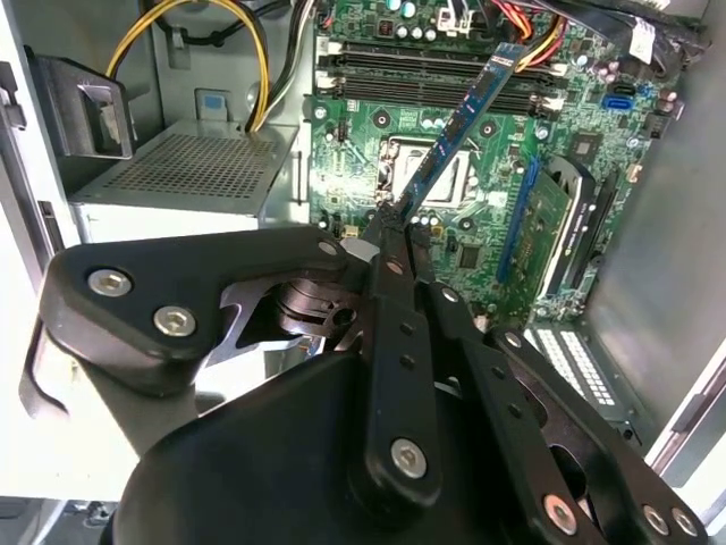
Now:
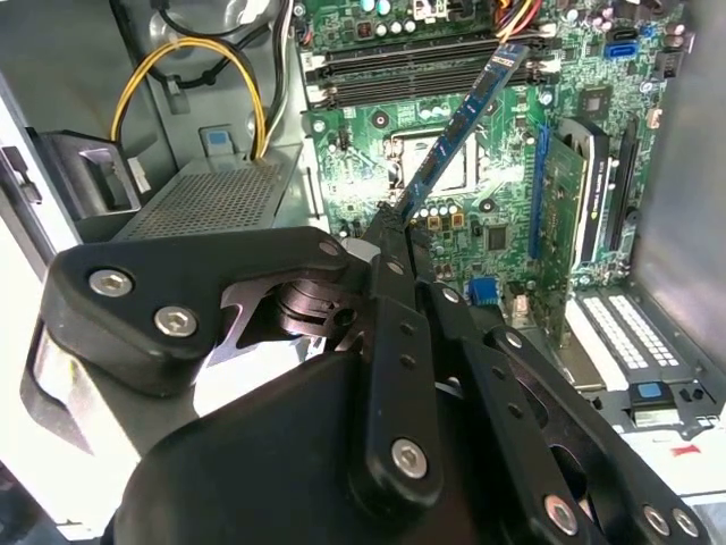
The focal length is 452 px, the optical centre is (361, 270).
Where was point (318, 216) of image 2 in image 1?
[300, 202]
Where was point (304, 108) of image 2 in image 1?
[309, 91]
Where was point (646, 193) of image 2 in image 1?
[612, 241]
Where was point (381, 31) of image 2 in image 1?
[402, 33]
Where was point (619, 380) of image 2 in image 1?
hidden
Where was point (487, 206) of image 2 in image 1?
[466, 224]
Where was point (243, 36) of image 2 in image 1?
[262, 5]
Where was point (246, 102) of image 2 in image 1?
[251, 72]
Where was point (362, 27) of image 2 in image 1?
[384, 25]
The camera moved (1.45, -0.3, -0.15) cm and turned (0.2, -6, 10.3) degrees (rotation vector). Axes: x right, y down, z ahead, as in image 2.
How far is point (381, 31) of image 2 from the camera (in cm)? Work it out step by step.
Same point in image 1: (402, 33)
Lens distortion: small
Without the rotation = (402, 33) rotated by (-0.2, 6, -10.3) degrees = (406, 25)
Disparity in x = 406 - 381 = 25 px
Pixels from centre = 406 - 361 = 45 px
Depth = (focal length * move right - pixels from centre * move ahead) / disparity = (452 * 1.45 - 45 * (-0.15)) / 25 = (655.4 - (-6.75)) / 25 = 662.15 / 25 = 26.5 cm
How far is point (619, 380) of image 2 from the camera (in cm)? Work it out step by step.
Same point in image 1: hidden, so can't triangulate
Estimated depth ~ 30.0 cm
